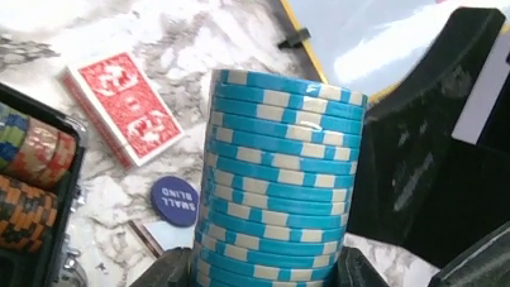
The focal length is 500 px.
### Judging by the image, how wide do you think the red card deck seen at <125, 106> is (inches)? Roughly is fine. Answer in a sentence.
Side to side, the width of the red card deck seen at <125, 106> is about 3 inches.

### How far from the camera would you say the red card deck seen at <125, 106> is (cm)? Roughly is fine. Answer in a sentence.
Looking through the camera, the red card deck seen at <125, 106> is about 39 centimetres away.

